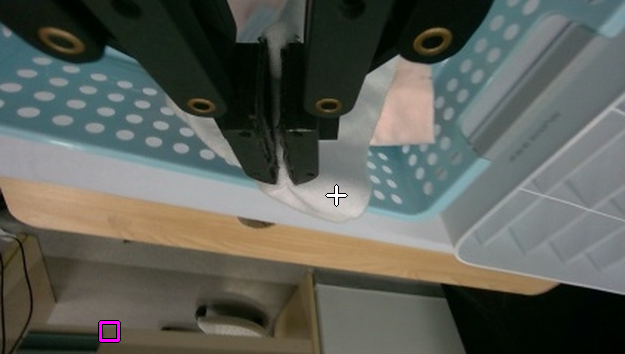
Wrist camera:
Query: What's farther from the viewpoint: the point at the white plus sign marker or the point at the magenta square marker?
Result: The point at the magenta square marker
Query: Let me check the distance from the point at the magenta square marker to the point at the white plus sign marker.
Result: 134.5 cm
